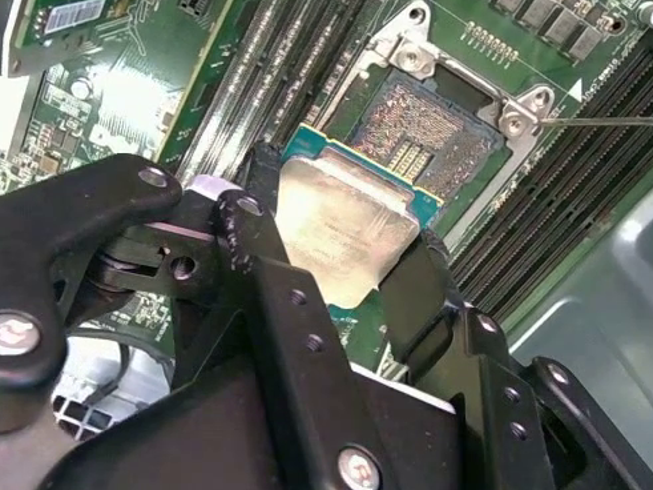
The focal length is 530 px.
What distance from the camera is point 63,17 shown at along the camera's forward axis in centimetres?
13.2

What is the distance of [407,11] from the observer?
181 millimetres

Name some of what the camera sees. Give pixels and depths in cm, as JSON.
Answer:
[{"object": "cpu", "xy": [342, 229], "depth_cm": 14.8}]

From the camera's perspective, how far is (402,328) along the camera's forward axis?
0.136 metres

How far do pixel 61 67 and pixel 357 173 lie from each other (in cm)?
12.3

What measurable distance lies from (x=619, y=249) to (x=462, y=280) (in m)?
0.063

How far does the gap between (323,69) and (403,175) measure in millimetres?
51

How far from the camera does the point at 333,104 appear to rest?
0.197m

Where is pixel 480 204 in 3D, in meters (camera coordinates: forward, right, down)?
(0.216, 0.062, -0.016)

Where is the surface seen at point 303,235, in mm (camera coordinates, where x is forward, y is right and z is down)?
(149, -6, -3)

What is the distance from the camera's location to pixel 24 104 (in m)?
0.191

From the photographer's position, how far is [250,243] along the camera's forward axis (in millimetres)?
100

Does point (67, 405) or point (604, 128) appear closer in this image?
point (604, 128)

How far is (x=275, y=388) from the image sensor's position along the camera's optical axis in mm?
70

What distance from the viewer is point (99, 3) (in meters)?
0.150

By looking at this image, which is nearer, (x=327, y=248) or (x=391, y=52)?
(x=327, y=248)

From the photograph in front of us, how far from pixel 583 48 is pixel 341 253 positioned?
0.370 feet

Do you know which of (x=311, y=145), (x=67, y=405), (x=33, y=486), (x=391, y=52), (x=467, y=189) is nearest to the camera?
(x=33, y=486)
